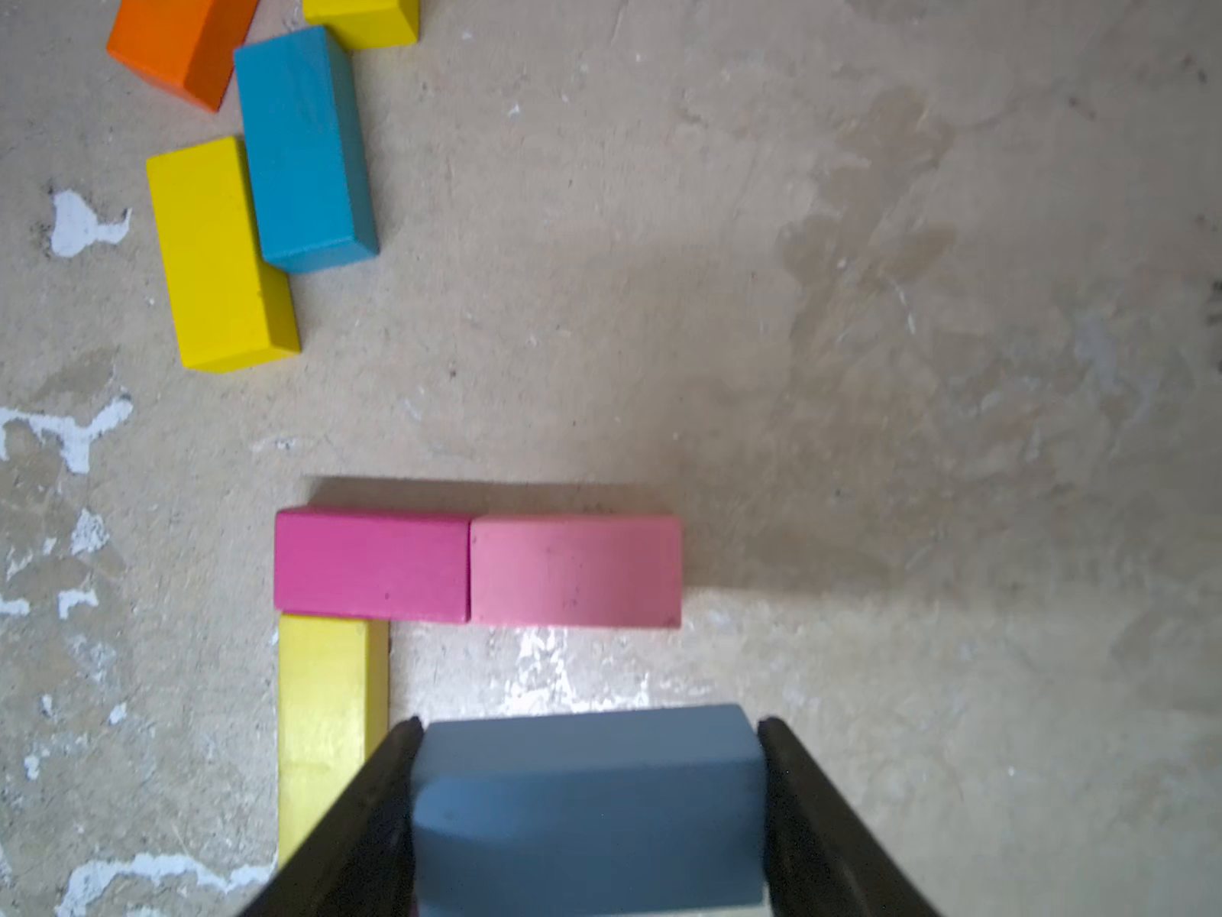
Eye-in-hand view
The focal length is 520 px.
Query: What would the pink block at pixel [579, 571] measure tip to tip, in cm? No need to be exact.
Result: 6 cm
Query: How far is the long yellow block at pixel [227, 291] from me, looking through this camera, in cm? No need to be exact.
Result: 15 cm
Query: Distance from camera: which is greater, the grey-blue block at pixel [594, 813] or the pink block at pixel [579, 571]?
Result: the pink block
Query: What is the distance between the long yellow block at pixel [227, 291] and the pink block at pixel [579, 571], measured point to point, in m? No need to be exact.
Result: 0.13 m
